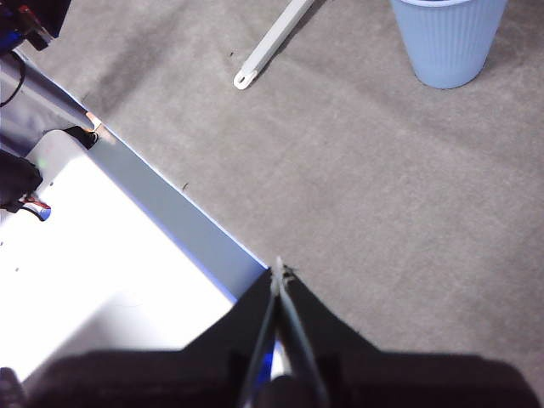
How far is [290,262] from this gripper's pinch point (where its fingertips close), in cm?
19.3

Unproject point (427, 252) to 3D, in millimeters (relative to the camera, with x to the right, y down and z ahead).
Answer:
(111, 38, 288)

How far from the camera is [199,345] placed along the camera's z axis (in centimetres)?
8.1

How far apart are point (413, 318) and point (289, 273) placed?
7.43 inches

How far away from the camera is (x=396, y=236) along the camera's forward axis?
30.0 centimetres

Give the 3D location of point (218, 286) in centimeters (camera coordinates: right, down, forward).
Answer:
(-5.4, 7.5, 34.3)

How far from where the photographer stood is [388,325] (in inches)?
11.11

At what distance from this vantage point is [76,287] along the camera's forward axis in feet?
1.296

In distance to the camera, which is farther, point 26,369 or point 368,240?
point 26,369

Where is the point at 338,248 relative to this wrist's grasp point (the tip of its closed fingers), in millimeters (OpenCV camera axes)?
(49, 12, 180)

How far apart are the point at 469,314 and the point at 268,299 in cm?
21.6

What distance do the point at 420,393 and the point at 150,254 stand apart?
35.4 cm

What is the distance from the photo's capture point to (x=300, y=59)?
389 mm

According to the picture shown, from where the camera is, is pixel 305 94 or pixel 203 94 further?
pixel 203 94

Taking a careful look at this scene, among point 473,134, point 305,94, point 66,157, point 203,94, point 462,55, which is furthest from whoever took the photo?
point 66,157

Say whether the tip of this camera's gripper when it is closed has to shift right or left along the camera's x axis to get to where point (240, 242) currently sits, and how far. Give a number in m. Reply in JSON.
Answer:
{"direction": "left", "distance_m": 0.035}

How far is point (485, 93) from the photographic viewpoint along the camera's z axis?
1.015 feet

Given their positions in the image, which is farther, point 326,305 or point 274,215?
point 274,215

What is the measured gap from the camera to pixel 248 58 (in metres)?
0.414

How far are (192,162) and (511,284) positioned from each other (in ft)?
0.979

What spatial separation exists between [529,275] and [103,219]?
38.9 cm

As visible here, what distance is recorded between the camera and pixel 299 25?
40.4 cm

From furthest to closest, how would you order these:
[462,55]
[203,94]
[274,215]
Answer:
[203,94] → [274,215] → [462,55]

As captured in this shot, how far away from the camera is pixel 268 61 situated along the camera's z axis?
0.404 m

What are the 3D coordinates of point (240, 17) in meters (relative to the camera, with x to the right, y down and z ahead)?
(-0.043, -0.211, 0.438)

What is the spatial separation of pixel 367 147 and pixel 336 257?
9.9 cm

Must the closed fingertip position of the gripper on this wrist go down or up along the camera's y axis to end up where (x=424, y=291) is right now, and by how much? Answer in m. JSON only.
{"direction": "down", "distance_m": 0.039}
